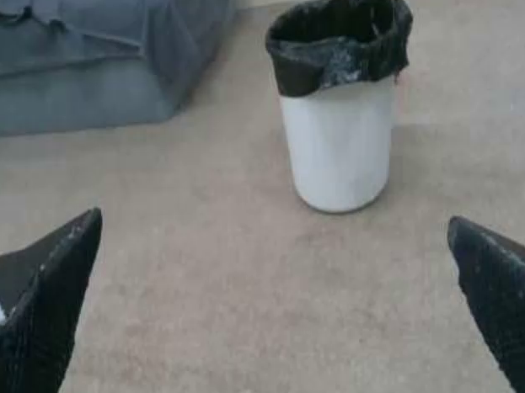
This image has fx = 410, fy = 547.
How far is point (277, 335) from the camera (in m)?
0.645
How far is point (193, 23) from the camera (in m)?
1.258
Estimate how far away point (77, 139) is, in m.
1.305
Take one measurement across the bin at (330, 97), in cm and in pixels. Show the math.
Physical span ≈ 20.0 cm
Edges: (279, 92), (392, 105)
Span in pixels = √((392 − 279)² + (105 − 92)²) = 114 px
